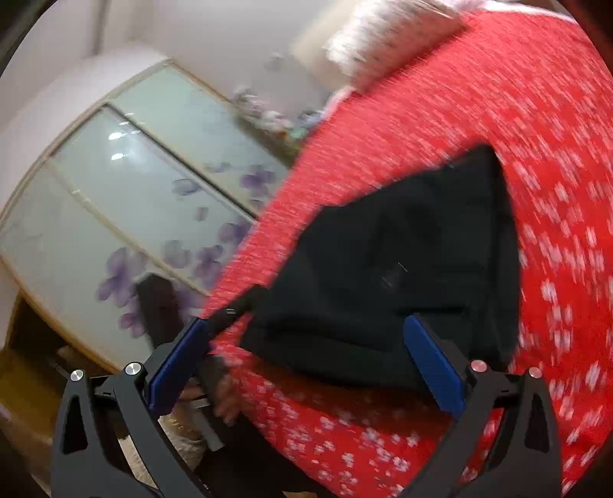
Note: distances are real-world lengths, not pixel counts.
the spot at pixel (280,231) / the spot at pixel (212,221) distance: 1410 mm
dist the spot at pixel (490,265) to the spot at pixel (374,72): 1125 mm
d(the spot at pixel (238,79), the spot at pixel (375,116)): 1934 mm
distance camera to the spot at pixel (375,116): 644 mm
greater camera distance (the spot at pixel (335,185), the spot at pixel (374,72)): The spot at pixel (374,72)
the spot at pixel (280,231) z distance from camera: 635 mm
